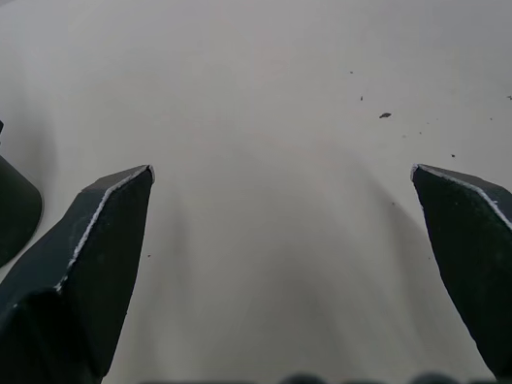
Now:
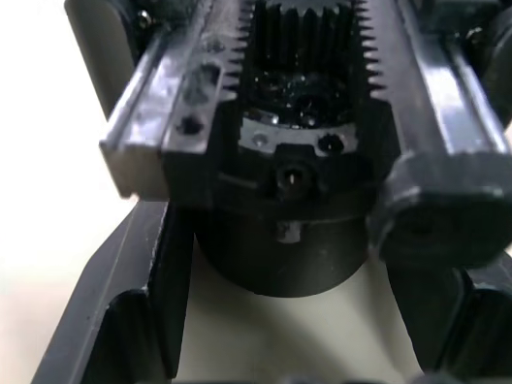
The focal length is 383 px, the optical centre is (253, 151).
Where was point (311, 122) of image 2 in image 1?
out of view
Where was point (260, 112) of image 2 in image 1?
out of view
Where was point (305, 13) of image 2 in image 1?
out of view
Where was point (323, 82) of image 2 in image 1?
out of view
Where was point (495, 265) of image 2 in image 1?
on the gripper
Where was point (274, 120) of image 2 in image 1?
out of view
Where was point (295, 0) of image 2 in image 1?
out of view
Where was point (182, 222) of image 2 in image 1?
on the gripper
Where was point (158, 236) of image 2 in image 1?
on the gripper
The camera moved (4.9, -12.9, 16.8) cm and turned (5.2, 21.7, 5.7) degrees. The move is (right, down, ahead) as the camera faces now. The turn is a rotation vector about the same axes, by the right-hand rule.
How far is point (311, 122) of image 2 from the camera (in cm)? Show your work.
In image 1: out of view, so can't triangulate
Estimated depth ~ 6.0 cm
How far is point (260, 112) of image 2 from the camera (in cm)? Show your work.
In image 1: out of view, so can't triangulate
Estimated depth ~ 6.1 cm
